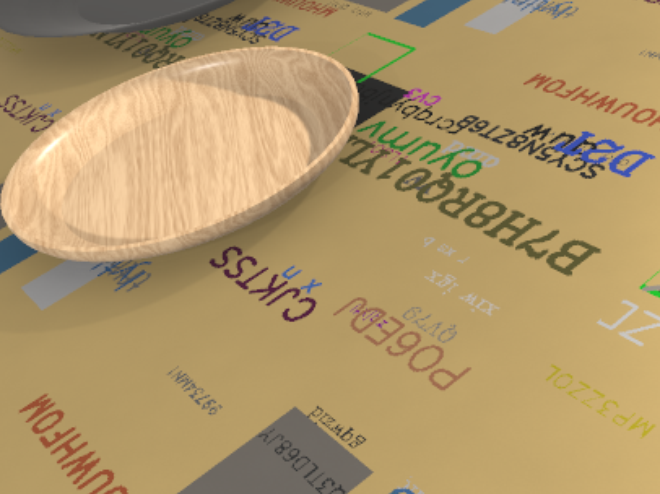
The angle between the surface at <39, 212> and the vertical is 66 degrees.
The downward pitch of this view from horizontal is 34 degrees.
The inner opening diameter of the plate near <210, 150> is 6 inches.
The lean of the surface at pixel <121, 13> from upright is 90 degrees.
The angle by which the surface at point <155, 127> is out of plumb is 89 degrees.
